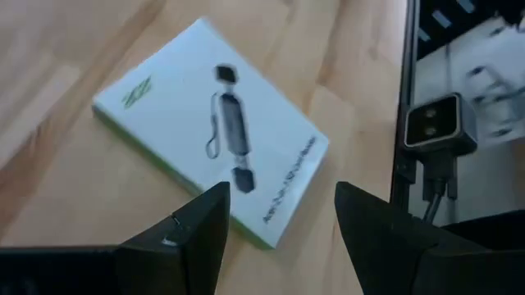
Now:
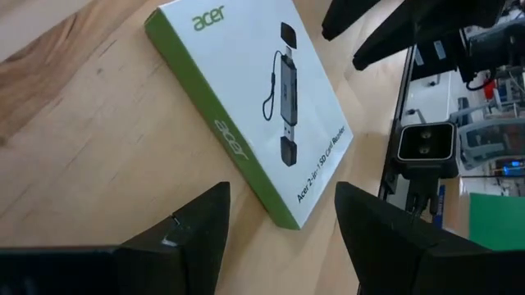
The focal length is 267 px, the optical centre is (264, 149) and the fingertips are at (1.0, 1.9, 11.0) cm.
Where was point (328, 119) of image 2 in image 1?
[291, 135]
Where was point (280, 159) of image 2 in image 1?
[236, 189]
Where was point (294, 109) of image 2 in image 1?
[245, 139]
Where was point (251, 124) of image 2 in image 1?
[195, 167]
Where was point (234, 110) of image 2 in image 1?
[175, 160]
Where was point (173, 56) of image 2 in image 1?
[119, 131]
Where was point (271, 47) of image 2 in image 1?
[206, 94]
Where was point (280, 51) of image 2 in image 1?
[217, 93]
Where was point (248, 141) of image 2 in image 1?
[194, 182]
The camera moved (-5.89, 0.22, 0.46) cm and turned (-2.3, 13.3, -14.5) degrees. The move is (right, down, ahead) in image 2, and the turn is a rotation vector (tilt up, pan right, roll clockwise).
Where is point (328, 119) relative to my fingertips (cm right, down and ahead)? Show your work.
In image 1: (291, 135)
Lens distortion: small
With the camera's turn undone = (291, 135) rotated by (2.3, -13.3, 14.5) degrees = (233, 124)
Shift in x = 233 - 328 = -95 px
Pixels from centre = 233 - 264 = -31 px
Depth = (focal length · move right - pixels from centre · move ahead) / shift = (267 · (-5.89) - (-31) · 0.46) / (-95) = (-1572.63 - (-14.26)) / (-95) = -1558.37 / (-95) = 16.4 cm
Right of the camera = (x - centre x) · depth / focal length = (328 - 264) · 16.4 / 267 = 3.9 cm
Down from the camera = (y - centre y) · depth / focal length = (119 - 149) · 16.4 / 267 = -1.8 cm
Offset = (right, down, depth) - fingertips = (3.9, -1.8, 16.4) - (1.0, 1.9, 11.0) = (2.9, -3.7, 5.4) cm
Would the fingertips close on that exact spot? no
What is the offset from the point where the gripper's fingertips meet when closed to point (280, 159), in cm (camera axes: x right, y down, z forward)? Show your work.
In image 1: (236, 189)
Lens distortion: small
With the camera's turn undone = (236, 189) rotated by (2.3, -13.3, 14.5) degrees = (163, 163)
Shift in x = 163 - 280 = -117 px
Pixels from centre = 163 - 264 = -101 px
Depth = (focal length · move right - pixels from centre · move ahead) / shift = (267 · (-5.89) - (-101) · 0.46) / (-117) = (-1572.63 - (-46.46)) / (-117) = -1526.17 / (-117) = 13.0 cm
Right of the camera = (x - centre x) · depth / focal length = (280 - 264) · 13.0 / 267 = 0.8 cm
Down from the camera = (y - centre y) · depth / focal length = (159 - 149) · 13.0 / 267 = 0.5 cm
Offset = (right, down, depth) - fingertips = (0.8, 0.5, 13.0) - (1.0, 1.9, 11.0) = (-0.2, -1.4, 2.0) cm
Would the fingertips close on that exact spot? no
